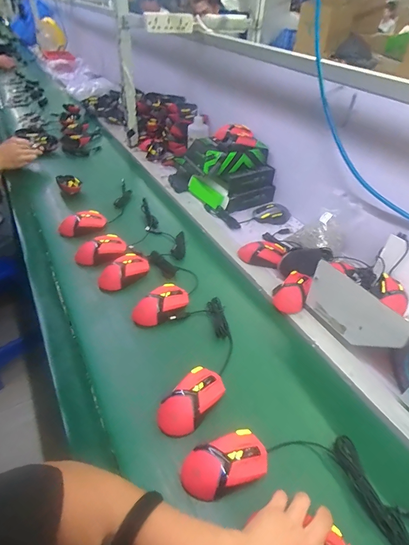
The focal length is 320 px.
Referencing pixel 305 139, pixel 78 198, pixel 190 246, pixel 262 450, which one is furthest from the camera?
pixel 305 139

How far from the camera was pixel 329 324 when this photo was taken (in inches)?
25.44

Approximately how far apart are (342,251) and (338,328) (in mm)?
285

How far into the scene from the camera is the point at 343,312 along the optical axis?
61.4cm

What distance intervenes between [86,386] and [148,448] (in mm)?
166

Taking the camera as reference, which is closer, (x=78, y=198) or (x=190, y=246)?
(x=190, y=246)

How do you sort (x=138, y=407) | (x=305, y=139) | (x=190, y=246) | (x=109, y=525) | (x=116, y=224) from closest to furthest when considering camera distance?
1. (x=109, y=525)
2. (x=138, y=407)
3. (x=190, y=246)
4. (x=116, y=224)
5. (x=305, y=139)

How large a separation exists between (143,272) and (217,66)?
1.067 m

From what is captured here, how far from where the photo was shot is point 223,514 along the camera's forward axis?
437 mm

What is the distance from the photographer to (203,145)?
1.072m

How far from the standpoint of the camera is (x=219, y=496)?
1.462 feet

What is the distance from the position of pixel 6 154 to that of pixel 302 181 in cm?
114.5

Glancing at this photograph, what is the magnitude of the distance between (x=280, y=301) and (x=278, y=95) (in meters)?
1.038

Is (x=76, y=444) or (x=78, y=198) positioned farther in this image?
(x=78, y=198)

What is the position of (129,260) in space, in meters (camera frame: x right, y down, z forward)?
(-0.178, -0.029, 0.764)

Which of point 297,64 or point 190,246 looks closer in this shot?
point 190,246

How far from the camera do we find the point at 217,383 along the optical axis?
1.786 ft

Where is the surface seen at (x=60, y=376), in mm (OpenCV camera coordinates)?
(-252, 182, 562)

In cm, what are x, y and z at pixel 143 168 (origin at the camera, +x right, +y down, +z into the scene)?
(-23.2, -39.8, 122.6)

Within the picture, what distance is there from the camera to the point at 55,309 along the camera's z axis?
680 millimetres

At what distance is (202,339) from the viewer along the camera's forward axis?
637mm

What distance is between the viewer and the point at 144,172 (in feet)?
3.908

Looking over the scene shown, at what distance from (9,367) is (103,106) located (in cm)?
142.0
